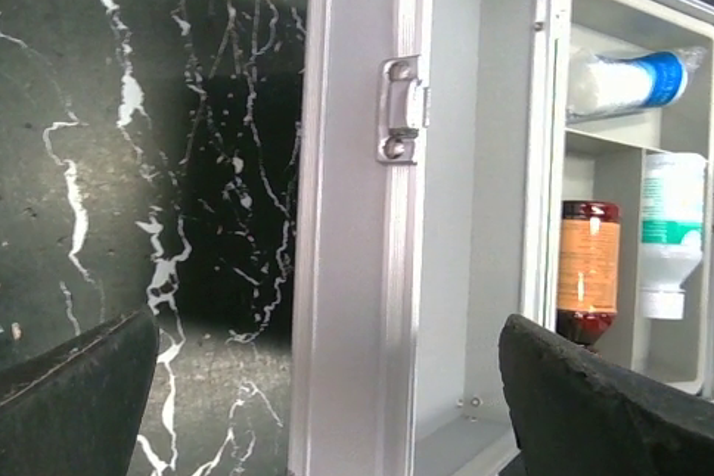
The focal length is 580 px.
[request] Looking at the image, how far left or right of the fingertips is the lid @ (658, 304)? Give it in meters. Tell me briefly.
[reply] The left/right gap between the gripper fingers and the lid @ (658, 304) measures 0.199 metres right.
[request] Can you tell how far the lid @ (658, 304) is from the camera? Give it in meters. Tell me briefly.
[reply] The lid @ (658, 304) sits 0.347 metres from the camera.
